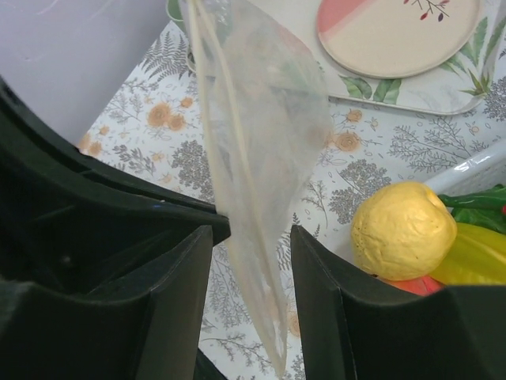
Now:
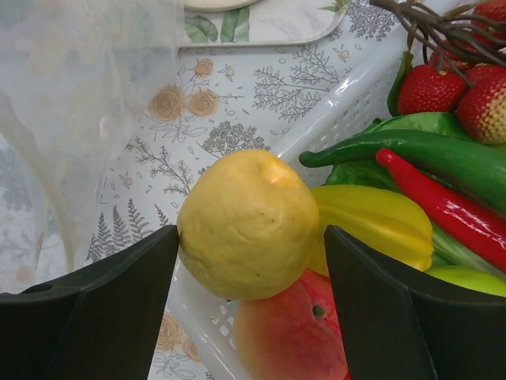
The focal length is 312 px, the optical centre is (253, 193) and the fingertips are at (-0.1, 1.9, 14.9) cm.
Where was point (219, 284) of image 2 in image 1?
[385, 259]
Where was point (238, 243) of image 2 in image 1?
[411, 234]
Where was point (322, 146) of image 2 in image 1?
[452, 194]
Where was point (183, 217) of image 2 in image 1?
[371, 212]
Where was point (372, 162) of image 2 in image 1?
[494, 213]
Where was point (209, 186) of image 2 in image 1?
[395, 197]
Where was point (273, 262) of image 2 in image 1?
[429, 252]
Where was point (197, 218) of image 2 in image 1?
[384, 214]
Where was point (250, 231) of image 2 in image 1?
[421, 229]
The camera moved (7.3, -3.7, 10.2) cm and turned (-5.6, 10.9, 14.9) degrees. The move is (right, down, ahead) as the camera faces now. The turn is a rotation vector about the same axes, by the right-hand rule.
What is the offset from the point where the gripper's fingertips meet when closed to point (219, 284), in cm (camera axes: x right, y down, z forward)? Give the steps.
Match in image 1: (385, 259)
Lens distortion: small
Corrected for the turn = (385, 259) rotated by (5.6, -10.9, -14.9) degrees = (327, 199)
Shift in x = 327 - 219 = 108 px
Pixels from centre = 327 - 253 = 74 px
Depth = (focal length × move right - pixels from centre × move ahead) / shift = (312 × 7.3 - 74 × 10.2) / 108 = (2277.6 - 754.8) / 108 = 1522.8 / 108 = 14.1 cm
Right of the camera = (x - centre x) × depth / focal length = (219 - 253) × 14.1 / 312 = -1.5 cm
Down from the camera = (y - centre y) × depth / focal length = (284 - 193) × 14.1 / 312 = 4.1 cm
Offset = (right, down, depth) - fingertips = (-1.5, 4.1, 14.1) - (-0.1, 1.9, 14.9) = (-1.4, 2.2, -0.8) cm
Is that point where the fingertips would close? yes
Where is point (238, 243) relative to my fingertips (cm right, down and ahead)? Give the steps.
Match in image 1: (411, 234)
Lens distortion: small
Corrected for the turn = (411, 234) rotated by (5.6, -10.9, -14.9) degrees = (343, 170)
Shift in x = 343 - 238 = 105 px
Pixels from centre = 343 - 253 = 90 px
Depth = (focal length × move right - pixels from centre × move ahead) / shift = (312 × 7.3 - 90 × 10.2) / 105 = (2277.6 - 918) / 105 = 1359.6 / 105 = 12.9 cm
Right of the camera = (x - centre x) × depth / focal length = (238 - 253) × 12.9 / 312 = -0.6 cm
Down from the camera = (y - centre y) × depth / focal length = (243 - 193) × 12.9 / 312 = 2.1 cm
Offset = (right, down, depth) - fingertips = (-0.6, 2.1, 12.9) - (-0.1, 1.9, 14.9) = (-0.5, 0.2, -2.0) cm
Is that point where the fingertips would close? maybe
